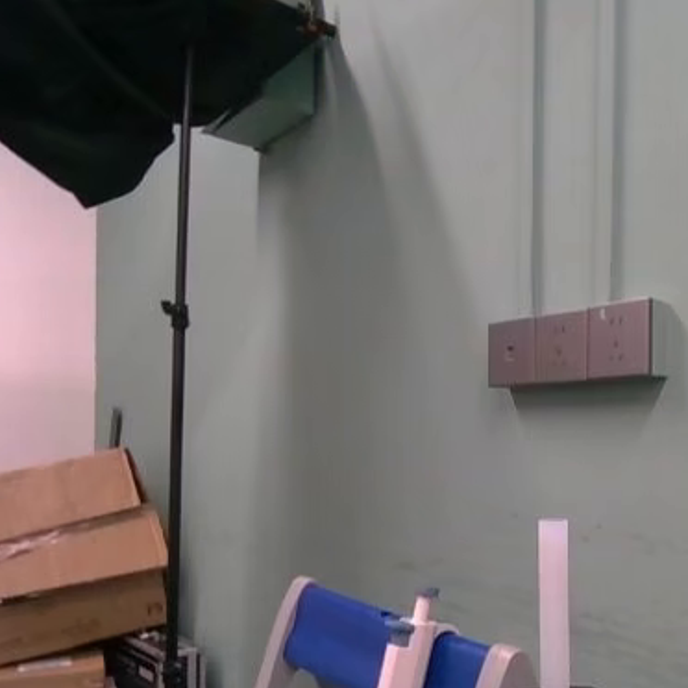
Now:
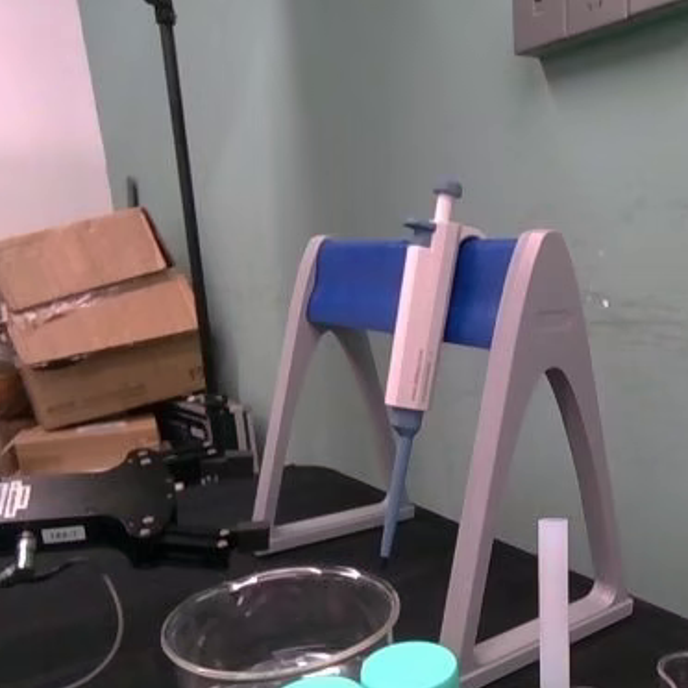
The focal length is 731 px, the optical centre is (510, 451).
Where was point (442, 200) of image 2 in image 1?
[421, 602]
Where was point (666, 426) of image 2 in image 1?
out of view
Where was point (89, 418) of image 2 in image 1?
[33, 656]
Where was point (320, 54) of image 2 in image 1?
[314, 344]
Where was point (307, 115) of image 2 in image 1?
[296, 391]
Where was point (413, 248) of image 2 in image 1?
[392, 647]
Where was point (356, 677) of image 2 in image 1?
out of view
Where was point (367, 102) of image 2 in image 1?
[352, 392]
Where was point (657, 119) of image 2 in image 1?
[612, 459]
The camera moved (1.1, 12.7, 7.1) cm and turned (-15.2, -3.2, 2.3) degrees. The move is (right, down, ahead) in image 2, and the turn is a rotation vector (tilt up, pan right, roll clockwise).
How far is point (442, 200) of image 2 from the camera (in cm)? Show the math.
In image 1: (421, 602)
Lens distortion: small
Corrected for the turn = (421, 602) rotated by (15.2, 3.2, -2.3) degrees = (466, 408)
Parallax in y = 408 - 200 = 208 px
Pixels from centre = 408 - 451 = -43 px
Depth = (focal length × move down - pixels from centre × move ahead) / parallax = (731 × 12.7 - (-43) × 7.1) / 208 = (9283.7 - (-305.3)) / 208 = 9589 / 208 = 46.1 cm
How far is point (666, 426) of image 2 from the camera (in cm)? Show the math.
In image 1: out of view, so can't triangulate
Depth by eye ≈ 83.7 cm
